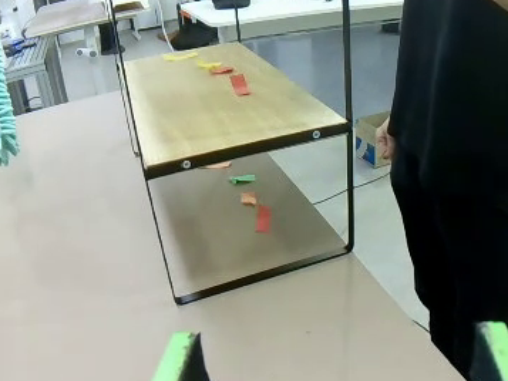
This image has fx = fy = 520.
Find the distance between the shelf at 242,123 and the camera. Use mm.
It's roughly 524 mm from the lens.

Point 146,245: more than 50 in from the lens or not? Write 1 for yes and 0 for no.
0

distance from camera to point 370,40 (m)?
4.464 m.

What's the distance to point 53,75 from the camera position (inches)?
92.6 in from the camera.

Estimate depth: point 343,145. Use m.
Looks like 2.672 m.

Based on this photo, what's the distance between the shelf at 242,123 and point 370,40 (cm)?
It comes to 428.5 cm.

